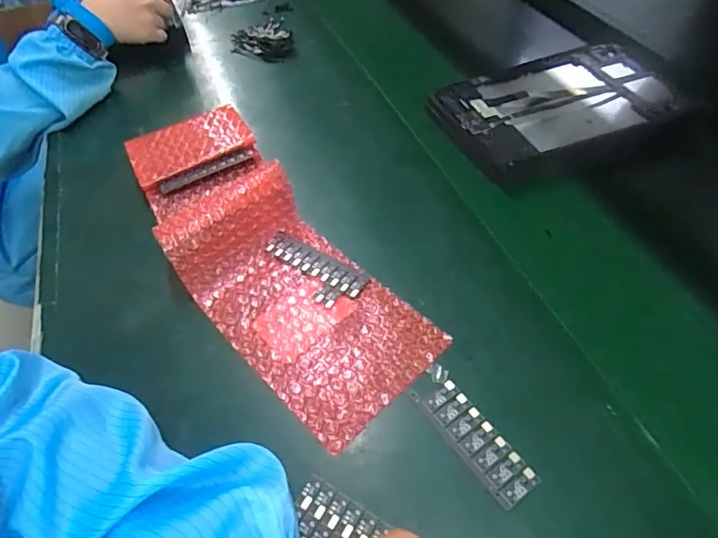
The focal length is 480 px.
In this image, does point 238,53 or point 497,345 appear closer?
point 497,345

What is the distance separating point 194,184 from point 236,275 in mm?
126

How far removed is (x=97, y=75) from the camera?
0.58 meters

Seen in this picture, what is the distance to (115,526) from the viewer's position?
230 mm

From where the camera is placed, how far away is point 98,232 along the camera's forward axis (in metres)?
0.46

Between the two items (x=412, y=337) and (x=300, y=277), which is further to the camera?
(x=300, y=277)

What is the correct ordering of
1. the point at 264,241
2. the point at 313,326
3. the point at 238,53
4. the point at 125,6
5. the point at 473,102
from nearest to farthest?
1. the point at 313,326
2. the point at 264,241
3. the point at 473,102
4. the point at 125,6
5. the point at 238,53

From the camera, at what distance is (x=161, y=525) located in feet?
0.74

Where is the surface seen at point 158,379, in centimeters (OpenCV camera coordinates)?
(-14.8, 8.2, 35.4)

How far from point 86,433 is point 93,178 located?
0.33m

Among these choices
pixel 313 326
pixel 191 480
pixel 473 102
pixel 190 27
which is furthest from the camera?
pixel 190 27

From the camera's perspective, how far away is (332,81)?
0.60m

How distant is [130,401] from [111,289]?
0.16 meters

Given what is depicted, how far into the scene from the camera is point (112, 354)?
381mm

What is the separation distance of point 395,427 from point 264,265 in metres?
0.18

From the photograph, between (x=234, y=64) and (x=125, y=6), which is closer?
(x=125, y=6)

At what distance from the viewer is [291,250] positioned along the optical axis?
0.42 meters

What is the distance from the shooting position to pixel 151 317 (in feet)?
1.30

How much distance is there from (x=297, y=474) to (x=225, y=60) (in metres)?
0.57

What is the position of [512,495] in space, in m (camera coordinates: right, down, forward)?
(0.092, 0.136, 0.289)

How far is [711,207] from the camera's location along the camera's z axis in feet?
1.59

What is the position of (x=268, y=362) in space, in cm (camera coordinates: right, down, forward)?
(-6.7, 6.9, 35.5)

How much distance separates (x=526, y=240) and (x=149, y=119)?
46.7 cm
